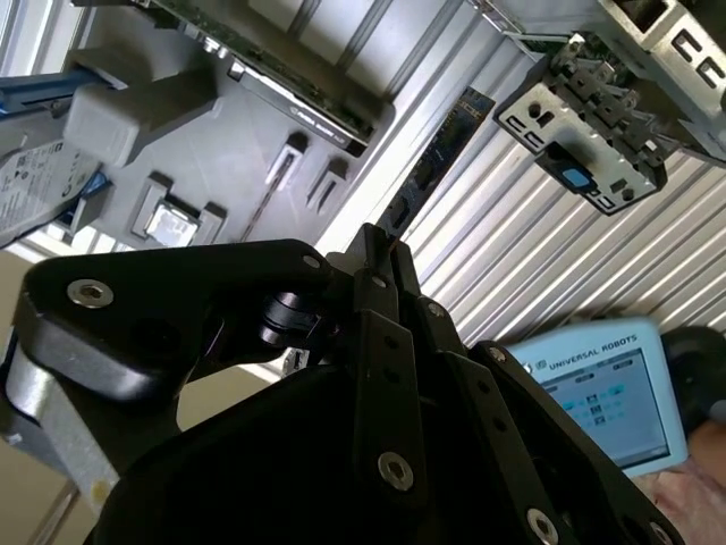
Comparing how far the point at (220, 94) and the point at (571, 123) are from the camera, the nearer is the point at (571, 123).
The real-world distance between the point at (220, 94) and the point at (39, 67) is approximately 13.2 centimetres.
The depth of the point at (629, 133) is 22.1 centimetres.
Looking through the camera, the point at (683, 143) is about 22.1 centimetres away.
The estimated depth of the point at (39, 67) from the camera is 32.0 centimetres.
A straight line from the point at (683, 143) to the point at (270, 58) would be 23.8 centimetres long.
